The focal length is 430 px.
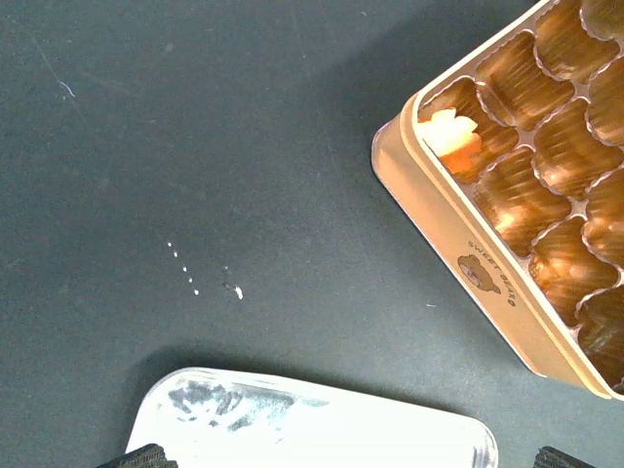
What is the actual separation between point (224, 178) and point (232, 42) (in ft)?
0.242

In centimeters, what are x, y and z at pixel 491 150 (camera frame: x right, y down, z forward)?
(9.3, -4.3, 21.1)

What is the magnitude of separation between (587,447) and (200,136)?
289 millimetres

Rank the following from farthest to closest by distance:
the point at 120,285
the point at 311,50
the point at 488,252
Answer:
the point at 311,50 > the point at 120,285 > the point at 488,252

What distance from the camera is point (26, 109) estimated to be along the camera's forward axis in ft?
0.688

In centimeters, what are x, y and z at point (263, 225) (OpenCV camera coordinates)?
(-2.4, -0.4, 22.3)

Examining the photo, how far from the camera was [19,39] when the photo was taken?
212 mm

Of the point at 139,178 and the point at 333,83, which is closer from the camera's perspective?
the point at 139,178

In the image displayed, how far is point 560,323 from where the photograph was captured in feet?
0.601

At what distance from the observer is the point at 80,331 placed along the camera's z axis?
0.668 ft

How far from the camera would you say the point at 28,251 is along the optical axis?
204 millimetres

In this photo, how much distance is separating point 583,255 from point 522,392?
0.090m

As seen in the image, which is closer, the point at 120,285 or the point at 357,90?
the point at 120,285

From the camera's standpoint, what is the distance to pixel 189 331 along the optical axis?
21.1 cm

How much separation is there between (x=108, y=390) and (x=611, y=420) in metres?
0.288

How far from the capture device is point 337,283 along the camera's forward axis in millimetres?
226

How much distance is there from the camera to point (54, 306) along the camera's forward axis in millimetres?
203

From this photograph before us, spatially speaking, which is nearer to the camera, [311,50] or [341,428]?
[341,428]

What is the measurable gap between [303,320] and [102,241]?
0.340 ft

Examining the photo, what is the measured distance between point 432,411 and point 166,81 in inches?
8.70

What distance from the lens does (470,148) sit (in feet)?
0.691

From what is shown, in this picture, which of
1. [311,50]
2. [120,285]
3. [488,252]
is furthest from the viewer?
[311,50]

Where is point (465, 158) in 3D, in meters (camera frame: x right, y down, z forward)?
(0.079, -0.039, 0.213)
